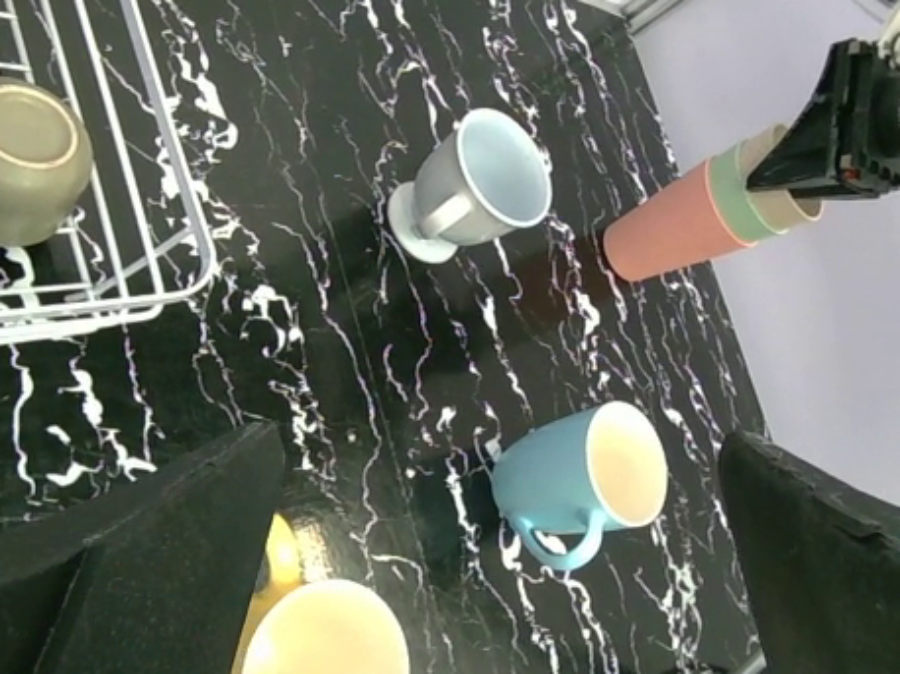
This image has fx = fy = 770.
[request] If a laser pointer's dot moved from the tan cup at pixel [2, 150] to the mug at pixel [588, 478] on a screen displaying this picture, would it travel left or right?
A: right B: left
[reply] A
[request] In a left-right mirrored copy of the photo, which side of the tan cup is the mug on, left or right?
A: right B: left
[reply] B
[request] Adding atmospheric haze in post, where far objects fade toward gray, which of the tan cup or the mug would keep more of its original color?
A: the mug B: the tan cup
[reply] B
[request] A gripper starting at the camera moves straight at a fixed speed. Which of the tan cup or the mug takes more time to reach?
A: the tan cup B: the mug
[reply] B
